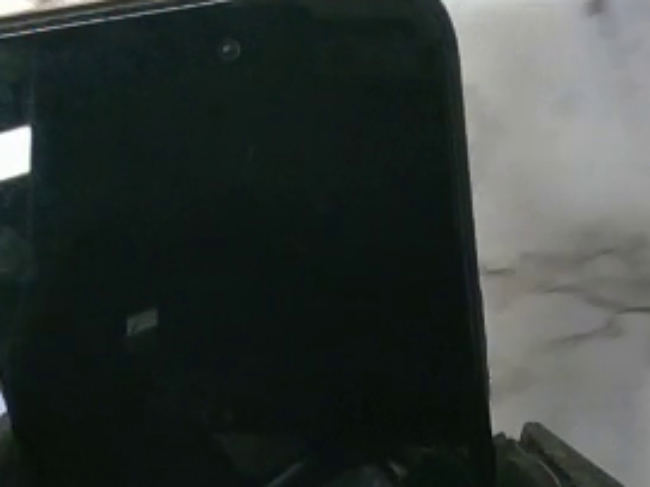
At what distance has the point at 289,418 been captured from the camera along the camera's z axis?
132mm

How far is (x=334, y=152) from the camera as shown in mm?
120

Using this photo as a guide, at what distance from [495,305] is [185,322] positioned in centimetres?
7.4

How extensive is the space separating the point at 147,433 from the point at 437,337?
4.4 centimetres

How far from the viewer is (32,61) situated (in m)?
0.119

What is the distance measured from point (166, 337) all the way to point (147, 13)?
0.043 meters

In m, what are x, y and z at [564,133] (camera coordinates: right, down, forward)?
(0.041, -0.019, 0.164)

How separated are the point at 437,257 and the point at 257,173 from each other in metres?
0.026

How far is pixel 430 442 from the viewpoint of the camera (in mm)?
133

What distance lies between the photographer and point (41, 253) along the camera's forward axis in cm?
12.6

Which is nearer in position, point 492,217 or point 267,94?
point 267,94

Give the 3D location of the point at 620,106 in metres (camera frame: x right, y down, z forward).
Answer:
(0.048, -0.022, 0.157)

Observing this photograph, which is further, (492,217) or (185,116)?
(492,217)

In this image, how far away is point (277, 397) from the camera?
0.131 m

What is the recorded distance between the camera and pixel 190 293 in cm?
12.7

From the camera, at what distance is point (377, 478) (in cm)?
13.5

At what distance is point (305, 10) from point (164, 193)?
0.096ft

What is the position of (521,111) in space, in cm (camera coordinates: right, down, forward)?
(3.4, -2.3, 16.8)

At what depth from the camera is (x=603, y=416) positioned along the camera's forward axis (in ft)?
0.571
